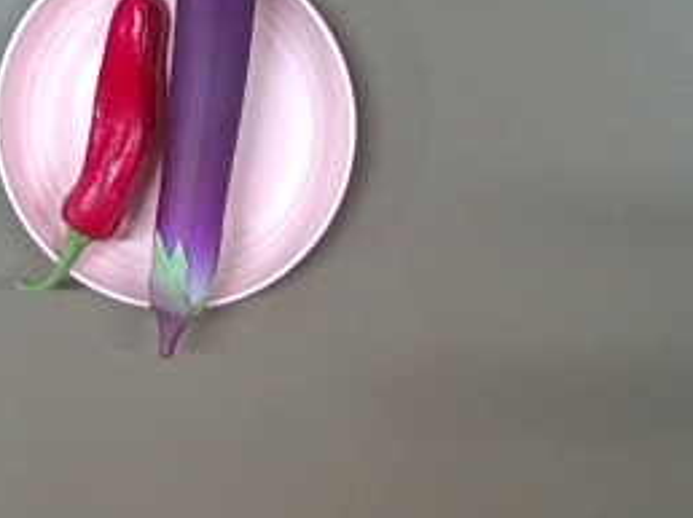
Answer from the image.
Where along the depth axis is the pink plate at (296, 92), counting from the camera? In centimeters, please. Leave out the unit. 57.9
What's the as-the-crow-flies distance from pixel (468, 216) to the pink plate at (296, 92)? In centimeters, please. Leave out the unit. 12.0
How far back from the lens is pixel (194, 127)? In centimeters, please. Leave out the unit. 53.4
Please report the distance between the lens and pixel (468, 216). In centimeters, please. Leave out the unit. 60.3
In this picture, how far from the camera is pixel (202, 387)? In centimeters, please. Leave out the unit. 61.8
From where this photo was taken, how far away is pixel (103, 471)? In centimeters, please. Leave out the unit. 62.6
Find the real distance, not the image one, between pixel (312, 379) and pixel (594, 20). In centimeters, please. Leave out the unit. 25.4
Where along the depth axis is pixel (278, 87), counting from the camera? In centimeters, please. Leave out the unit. 57.8
